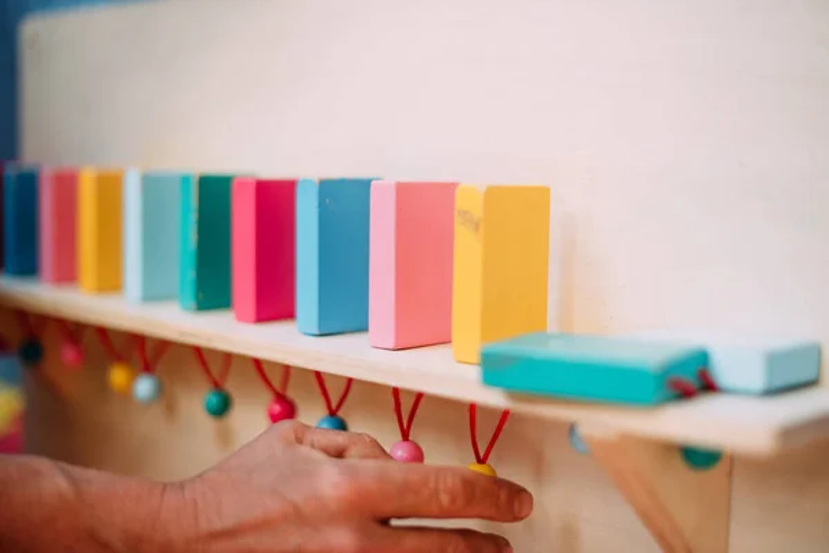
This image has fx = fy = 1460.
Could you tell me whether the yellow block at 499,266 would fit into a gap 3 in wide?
yes
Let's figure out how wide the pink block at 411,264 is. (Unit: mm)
36 mm
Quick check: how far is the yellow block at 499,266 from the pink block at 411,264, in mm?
47 mm
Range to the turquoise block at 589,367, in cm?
55 cm
